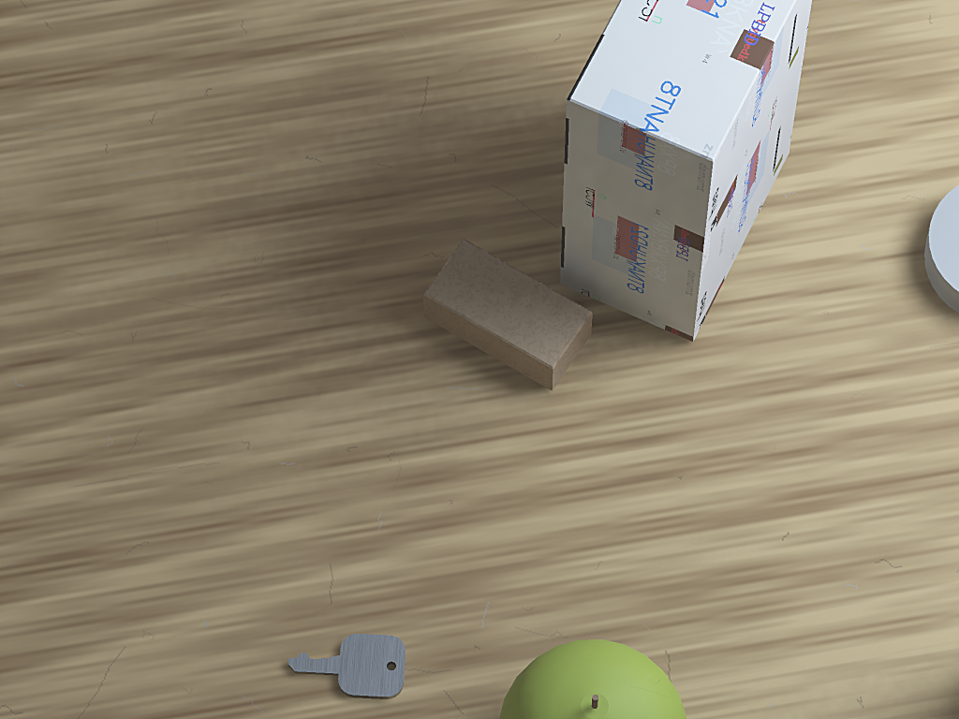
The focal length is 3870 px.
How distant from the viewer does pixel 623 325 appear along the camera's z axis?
1.68 metres

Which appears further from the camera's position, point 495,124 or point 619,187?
point 495,124

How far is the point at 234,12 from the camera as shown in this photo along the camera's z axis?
174.5 centimetres

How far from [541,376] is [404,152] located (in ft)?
0.42

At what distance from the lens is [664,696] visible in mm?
1549

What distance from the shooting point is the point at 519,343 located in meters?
1.65

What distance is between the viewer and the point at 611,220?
160.9cm

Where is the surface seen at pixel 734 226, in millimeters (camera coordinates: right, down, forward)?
(109, -57, 1649)

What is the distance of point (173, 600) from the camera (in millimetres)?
1630

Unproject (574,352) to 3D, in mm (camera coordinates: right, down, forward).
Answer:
(41, -3, 1667)

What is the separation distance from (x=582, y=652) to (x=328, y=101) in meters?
0.31

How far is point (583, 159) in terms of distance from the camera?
1.57 m

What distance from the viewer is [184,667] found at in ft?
5.31

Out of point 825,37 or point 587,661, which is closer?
point 587,661

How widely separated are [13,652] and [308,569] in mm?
129

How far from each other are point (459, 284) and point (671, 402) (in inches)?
4.11
